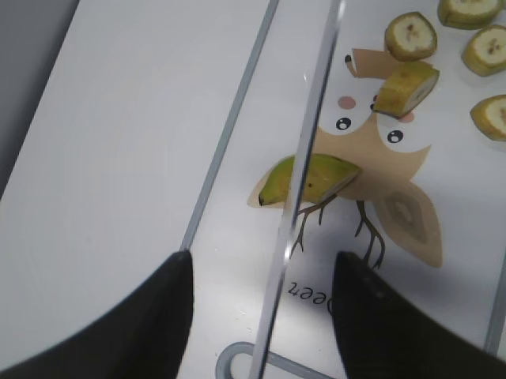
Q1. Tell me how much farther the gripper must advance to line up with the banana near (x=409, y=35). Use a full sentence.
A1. Measured along the approach axis, the fingertips are short of the banana near (x=409, y=35) by 19.6 cm.

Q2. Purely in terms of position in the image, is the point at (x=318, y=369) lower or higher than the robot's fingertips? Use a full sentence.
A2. In the image, the point at (x=318, y=369) appears lower than the robot's fingertips.

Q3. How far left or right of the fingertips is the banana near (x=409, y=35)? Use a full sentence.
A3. Laterally, the banana near (x=409, y=35) lies away from the gripper tips by 10.7 cm right.

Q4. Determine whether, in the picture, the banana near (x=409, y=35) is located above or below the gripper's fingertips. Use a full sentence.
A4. The banana near (x=409, y=35) appears above the gripper's fingertips in the picture.

